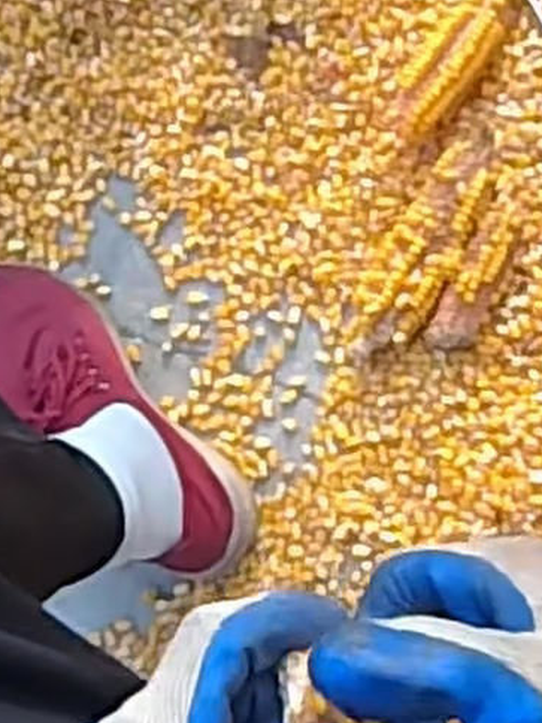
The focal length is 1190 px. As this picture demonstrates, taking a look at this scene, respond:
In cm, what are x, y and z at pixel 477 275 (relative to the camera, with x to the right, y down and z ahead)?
(13.1, -5.5, 75.0)

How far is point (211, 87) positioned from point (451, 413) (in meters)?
0.278

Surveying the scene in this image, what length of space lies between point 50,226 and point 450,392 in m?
0.304

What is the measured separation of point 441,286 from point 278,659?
448 mm

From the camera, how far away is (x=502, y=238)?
2.446ft

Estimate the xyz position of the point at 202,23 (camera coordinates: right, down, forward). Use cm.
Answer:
(-4.9, -23.9, 82.6)

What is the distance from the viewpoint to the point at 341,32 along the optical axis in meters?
0.805

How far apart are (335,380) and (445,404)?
0.078 metres

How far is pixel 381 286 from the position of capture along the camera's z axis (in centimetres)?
76.7

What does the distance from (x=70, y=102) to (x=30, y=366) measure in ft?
0.632

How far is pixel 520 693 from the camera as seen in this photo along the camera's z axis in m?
0.313

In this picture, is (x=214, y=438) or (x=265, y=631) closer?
(x=265, y=631)

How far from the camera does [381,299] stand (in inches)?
30.07

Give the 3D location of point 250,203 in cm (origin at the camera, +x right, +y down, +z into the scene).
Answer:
(-1.4, -11.0, 81.9)

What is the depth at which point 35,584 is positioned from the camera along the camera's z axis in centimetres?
58.7

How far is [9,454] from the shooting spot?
574mm

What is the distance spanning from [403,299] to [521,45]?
7.37 inches

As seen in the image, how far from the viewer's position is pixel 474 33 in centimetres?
75.0

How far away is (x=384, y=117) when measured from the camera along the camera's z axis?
0.800 m

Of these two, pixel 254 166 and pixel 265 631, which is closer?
pixel 265 631
